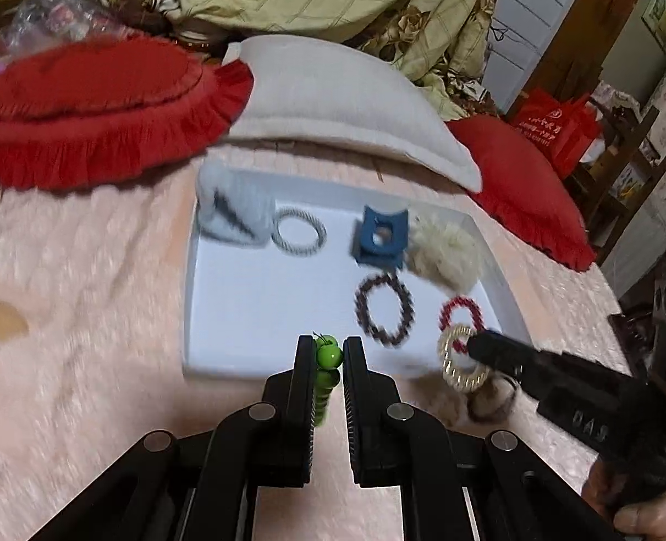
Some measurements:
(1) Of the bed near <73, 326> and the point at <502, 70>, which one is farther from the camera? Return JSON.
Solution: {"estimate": "point at <502, 70>"}
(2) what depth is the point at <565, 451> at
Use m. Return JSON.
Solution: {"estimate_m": 0.272}
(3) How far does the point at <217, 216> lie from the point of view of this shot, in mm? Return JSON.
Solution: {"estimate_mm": 273}
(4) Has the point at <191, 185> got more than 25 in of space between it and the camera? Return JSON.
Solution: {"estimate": false}
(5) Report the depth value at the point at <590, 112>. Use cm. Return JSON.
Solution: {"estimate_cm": 91.1}
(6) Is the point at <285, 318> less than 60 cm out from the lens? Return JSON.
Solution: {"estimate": true}
